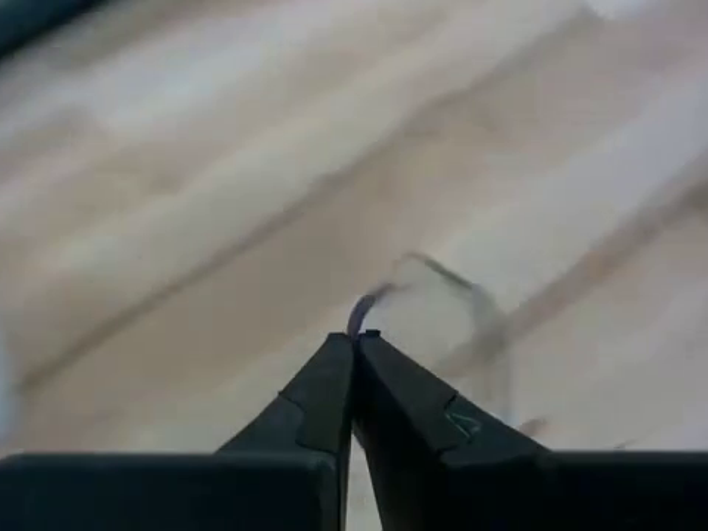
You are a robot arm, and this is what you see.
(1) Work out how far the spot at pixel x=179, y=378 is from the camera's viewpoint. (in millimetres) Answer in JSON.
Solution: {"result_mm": 206}
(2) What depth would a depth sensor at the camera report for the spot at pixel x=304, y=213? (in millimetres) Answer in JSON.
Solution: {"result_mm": 224}
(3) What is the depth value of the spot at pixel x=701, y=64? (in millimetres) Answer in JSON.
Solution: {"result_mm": 257}
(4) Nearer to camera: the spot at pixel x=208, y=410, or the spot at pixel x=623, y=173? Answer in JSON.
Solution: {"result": "spot at pixel x=208, y=410"}
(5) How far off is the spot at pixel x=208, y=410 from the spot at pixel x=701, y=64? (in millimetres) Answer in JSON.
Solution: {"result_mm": 296}
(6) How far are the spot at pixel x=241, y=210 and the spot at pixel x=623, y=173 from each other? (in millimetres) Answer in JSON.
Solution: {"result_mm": 186}
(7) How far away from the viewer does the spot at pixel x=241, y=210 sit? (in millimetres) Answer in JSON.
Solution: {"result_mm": 221}
